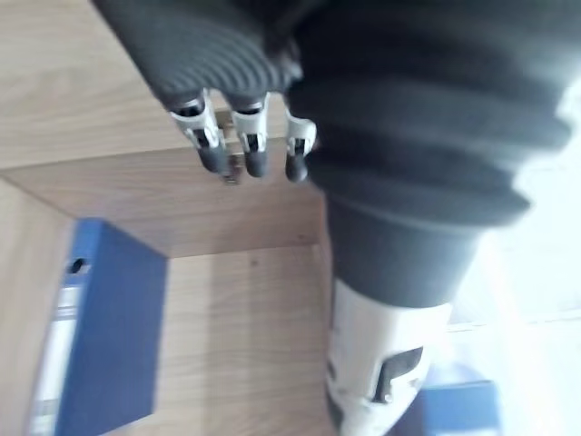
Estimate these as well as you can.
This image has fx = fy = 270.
1. How much distance separates the camera from point column 101, row 240? No need to be exact. Don't use digits.
Thirty-seven centimetres.
2. How far is point column 199, row 209 away from point column 26, row 361? No need to be exact. Don't use digits.
Twenty-five centimetres.
3. How far is it from point column 193, row 35 over to point column 101, row 240? No need to be exact. Don't use digits.
Forty centimetres.
4. How far away does point column 26, row 361 sit from the point where this was shot? No need to be exact. Don't use digits.
Thirty centimetres.
5. Estimate how far from the lens point column 4, row 229 is. No need to be exact. Don't use digits.
Twenty-eight centimetres.
6. the depth at point column 236, row 173? No need to be exact. Don't use digits.
Thirty-one centimetres.
7. I need to know: is point column 193, row 35 over 3 centimetres from the camera? Return a boolean.
True
8. Give the depth of point column 9, row 411 relative to the camera. No need to be exact. Don't use digits.
Twenty-seven centimetres.
